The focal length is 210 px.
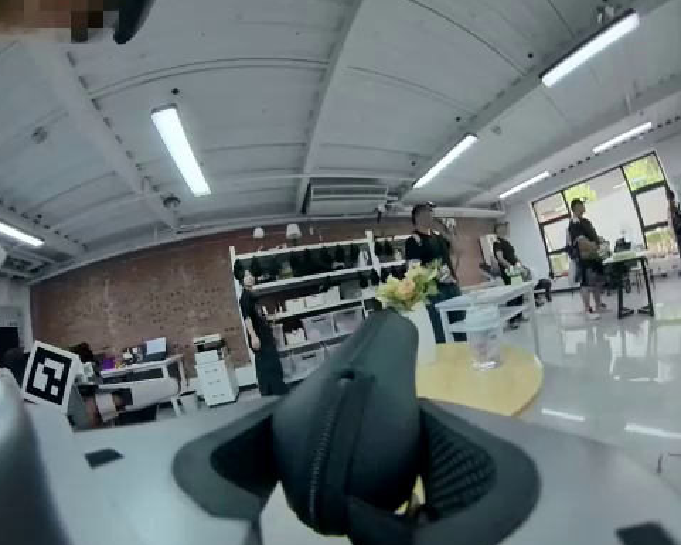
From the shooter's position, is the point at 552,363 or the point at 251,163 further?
the point at 251,163

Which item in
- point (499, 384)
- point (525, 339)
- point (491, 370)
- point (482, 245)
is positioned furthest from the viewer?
point (482, 245)

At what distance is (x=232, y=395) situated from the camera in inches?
98.19

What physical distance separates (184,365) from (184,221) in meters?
2.407

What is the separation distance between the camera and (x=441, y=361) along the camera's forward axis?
622 millimetres

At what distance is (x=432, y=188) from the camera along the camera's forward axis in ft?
14.078

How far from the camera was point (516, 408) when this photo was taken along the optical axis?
264 millimetres

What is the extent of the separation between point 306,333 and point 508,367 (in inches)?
101.67

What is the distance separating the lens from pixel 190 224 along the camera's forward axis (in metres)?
3.340

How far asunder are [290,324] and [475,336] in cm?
288.7

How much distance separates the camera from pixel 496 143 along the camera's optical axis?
280.2 cm

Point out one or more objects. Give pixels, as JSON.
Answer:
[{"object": "case", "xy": [348, 426]}]

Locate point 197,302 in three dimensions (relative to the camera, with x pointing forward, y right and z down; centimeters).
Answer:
(311.0, -230.7, 43.6)

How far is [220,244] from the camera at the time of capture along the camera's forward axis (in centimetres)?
339.2

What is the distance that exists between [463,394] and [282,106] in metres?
2.621

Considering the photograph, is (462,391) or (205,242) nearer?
(462,391)

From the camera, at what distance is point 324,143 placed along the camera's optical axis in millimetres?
2587

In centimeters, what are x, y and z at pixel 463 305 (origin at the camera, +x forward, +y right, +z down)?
(157.0, 100.6, 25.4)
